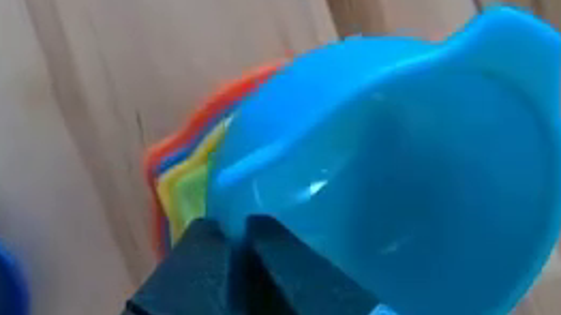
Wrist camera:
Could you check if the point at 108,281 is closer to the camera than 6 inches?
No

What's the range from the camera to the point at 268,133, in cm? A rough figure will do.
The point at 268,133 sits about 11 centimeters away.

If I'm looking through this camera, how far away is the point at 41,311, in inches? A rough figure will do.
Roughly 10 inches from the viewpoint.

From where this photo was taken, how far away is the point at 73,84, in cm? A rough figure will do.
About 24 centimeters from the camera.

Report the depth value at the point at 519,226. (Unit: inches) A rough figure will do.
About 5 inches from the camera.

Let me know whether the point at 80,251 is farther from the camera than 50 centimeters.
No

